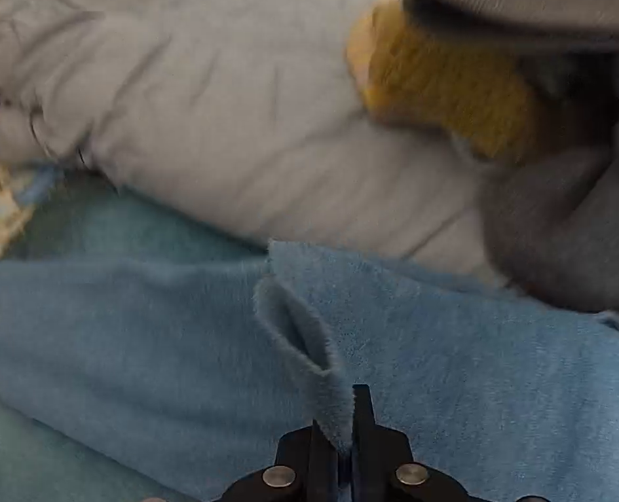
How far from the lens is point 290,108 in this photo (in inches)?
12.21

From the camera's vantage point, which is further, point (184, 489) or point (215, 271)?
point (215, 271)

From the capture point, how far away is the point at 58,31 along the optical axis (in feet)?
1.194

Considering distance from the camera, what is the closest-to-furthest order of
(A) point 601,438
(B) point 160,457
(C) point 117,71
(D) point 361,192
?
(A) point 601,438
(B) point 160,457
(D) point 361,192
(C) point 117,71

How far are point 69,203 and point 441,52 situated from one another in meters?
0.357

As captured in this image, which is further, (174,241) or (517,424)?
(174,241)

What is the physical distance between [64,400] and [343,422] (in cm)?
23.6

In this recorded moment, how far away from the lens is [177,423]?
22.1 centimetres

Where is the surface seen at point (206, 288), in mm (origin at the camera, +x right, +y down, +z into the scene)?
(-72, 25, 276)

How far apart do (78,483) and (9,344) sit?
139 millimetres

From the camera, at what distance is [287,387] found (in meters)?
0.230

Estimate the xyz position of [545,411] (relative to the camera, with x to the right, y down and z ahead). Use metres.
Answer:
(0.127, 0.084, 0.179)

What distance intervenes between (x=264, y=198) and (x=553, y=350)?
19.7 centimetres

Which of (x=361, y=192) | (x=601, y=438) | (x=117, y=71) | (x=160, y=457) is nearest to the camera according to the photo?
(x=601, y=438)

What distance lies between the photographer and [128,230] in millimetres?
321

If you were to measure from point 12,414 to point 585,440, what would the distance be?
0.387 metres

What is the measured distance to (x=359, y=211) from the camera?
0.246 m

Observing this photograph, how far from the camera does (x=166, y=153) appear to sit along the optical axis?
27.3cm

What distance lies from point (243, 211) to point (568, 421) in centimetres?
23.1

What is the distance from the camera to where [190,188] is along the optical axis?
0.262m

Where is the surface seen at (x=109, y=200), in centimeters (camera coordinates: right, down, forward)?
(-18.8, -5.1, 34.7)

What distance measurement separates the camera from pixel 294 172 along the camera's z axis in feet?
0.867

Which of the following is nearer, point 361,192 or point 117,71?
point 361,192
